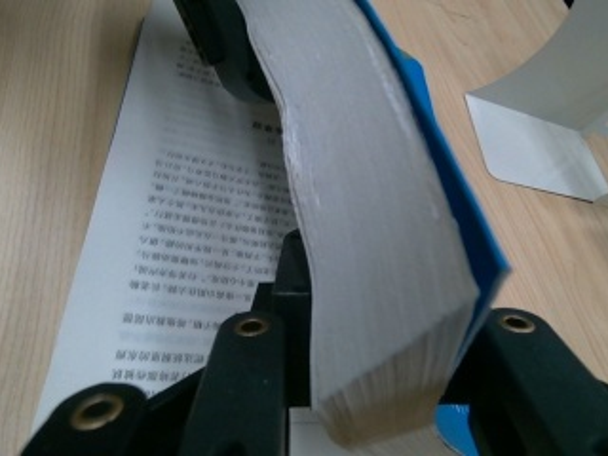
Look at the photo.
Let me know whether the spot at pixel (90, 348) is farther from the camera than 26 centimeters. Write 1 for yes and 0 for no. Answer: 0
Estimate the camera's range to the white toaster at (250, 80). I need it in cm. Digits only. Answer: Not in frame.
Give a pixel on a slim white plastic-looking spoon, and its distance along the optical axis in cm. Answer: Not in the image.
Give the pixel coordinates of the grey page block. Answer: (371, 219)
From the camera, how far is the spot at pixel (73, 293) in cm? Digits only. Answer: 16.2
